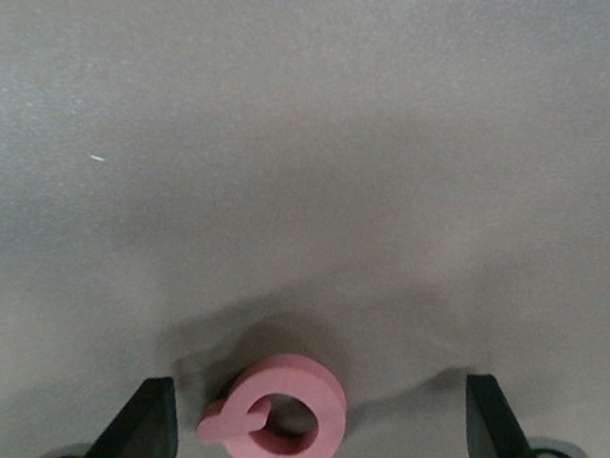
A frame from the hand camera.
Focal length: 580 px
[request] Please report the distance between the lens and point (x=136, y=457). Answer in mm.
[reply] The camera is 132mm from point (x=136, y=457).
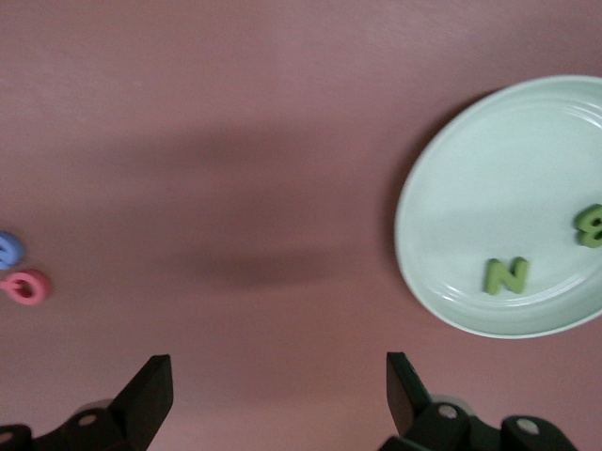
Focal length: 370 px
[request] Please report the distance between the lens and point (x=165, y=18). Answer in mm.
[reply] The camera is 243mm from point (x=165, y=18).
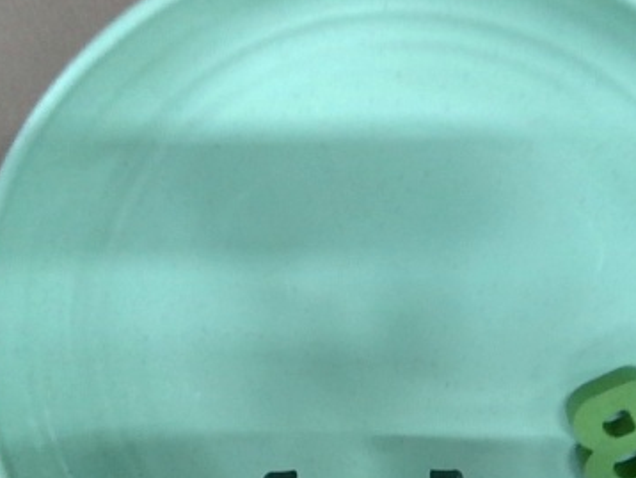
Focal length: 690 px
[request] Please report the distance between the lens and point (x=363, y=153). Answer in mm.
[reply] The camera is 162mm from point (x=363, y=153).
